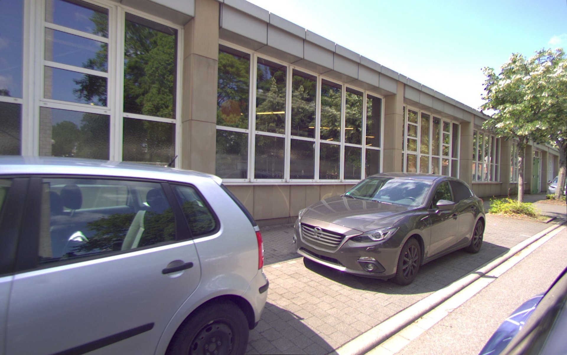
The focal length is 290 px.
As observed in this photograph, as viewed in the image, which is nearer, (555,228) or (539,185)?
(555,228)

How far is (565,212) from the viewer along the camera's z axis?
12.6 metres

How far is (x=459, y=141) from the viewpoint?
1580 cm

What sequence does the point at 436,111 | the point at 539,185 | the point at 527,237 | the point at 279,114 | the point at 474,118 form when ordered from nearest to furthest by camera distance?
the point at 527,237 → the point at 436,111 → the point at 474,118 → the point at 279,114 → the point at 539,185

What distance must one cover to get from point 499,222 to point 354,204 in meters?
7.60

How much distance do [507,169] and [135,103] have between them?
2681 cm

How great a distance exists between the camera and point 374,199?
15.6 ft

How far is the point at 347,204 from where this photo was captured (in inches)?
174

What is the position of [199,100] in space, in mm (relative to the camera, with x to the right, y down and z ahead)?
(-1574, -1388, 5761)

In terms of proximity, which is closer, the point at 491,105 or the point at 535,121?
the point at 535,121

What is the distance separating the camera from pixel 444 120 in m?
14.3

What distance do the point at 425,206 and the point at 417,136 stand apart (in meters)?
9.29

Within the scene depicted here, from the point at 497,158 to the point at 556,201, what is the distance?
4240 mm

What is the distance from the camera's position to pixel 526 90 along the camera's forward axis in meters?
9.81

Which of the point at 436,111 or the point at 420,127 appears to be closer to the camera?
the point at 420,127

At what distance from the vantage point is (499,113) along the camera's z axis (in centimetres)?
1011

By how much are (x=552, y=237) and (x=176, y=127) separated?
9411mm

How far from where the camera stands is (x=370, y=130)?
12433 millimetres

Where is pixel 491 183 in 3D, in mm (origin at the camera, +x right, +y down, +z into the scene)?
(13635, 584, 18851)

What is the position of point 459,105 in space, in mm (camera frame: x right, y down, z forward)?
(8601, -3150, 14035)

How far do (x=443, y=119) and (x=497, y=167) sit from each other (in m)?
9.11

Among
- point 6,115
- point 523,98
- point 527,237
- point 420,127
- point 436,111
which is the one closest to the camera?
point 6,115

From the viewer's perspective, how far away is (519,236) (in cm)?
712
